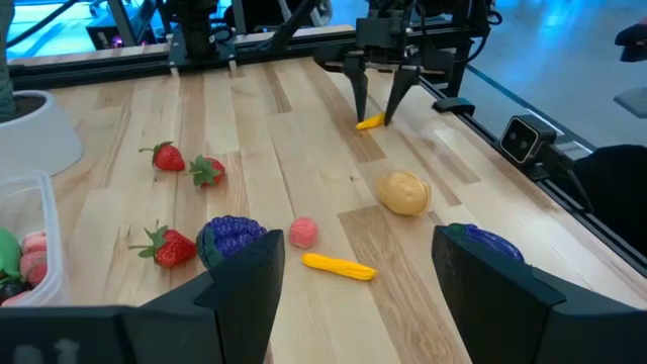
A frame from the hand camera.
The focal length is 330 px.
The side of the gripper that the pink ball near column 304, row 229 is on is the left.
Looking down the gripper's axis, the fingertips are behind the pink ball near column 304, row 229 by 18 cm.
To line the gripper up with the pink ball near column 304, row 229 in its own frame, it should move 3 cm to the left and 9 cm down.
